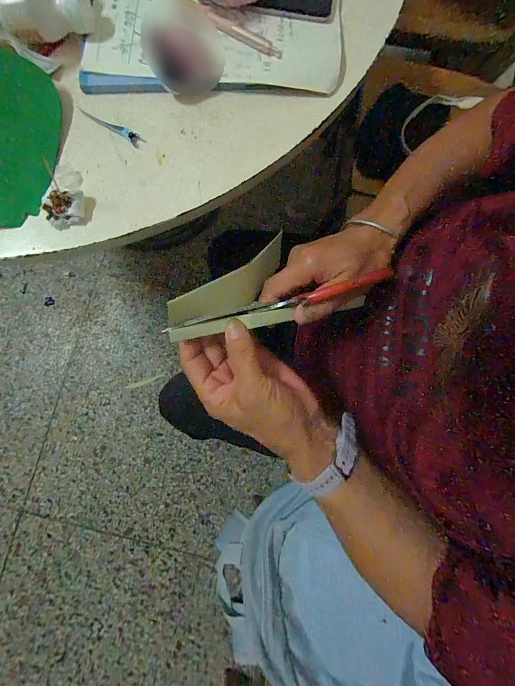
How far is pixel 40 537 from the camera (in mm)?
889

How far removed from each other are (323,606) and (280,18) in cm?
79.0

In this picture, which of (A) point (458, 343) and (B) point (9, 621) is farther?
(B) point (9, 621)

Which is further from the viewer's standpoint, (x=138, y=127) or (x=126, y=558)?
(x=126, y=558)

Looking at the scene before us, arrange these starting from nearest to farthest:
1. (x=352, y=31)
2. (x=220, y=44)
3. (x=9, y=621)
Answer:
1. (x=220, y=44)
2. (x=352, y=31)
3. (x=9, y=621)

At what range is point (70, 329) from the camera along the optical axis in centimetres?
93.2

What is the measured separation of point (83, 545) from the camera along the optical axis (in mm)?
914

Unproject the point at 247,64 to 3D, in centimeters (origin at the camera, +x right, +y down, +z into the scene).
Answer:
(-1.2, -31.8, 28.6)

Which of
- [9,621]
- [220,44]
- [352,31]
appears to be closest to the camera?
[220,44]

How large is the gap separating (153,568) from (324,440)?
922 mm

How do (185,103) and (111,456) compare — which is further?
(111,456)

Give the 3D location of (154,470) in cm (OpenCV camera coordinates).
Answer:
(-32.8, 36.7, 95.4)

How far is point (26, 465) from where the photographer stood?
89.5 centimetres

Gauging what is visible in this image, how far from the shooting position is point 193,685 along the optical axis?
3.039ft

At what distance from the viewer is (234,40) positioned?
0.28m

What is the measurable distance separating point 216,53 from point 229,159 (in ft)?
0.41

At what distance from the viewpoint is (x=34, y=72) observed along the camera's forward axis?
0.819 ft

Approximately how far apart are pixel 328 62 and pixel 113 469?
107.7cm

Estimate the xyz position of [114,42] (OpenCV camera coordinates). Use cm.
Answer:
(-16.3, -34.2, 26.5)

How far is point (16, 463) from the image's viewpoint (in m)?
0.89

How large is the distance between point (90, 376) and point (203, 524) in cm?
55.7

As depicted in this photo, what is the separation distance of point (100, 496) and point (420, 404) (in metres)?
0.97

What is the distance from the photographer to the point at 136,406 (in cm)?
95.2
